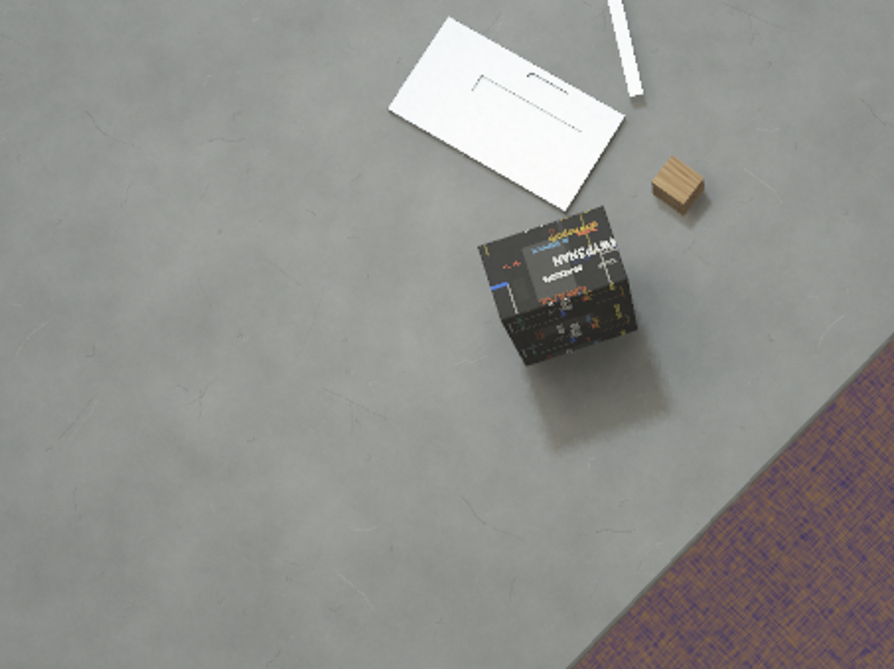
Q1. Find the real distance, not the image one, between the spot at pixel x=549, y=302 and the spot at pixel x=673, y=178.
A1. 17.0 cm.

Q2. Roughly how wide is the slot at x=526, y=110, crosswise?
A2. 1.3 cm.

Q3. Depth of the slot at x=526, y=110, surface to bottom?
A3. 0.4 cm.

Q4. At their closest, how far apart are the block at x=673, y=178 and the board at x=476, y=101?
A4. 4.1 cm.

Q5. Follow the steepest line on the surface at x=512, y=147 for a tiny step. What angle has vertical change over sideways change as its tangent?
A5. 0°.

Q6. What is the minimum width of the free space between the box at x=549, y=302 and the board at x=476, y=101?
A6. 4.2 cm.

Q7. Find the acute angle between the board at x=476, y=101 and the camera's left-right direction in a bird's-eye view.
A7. 32°.

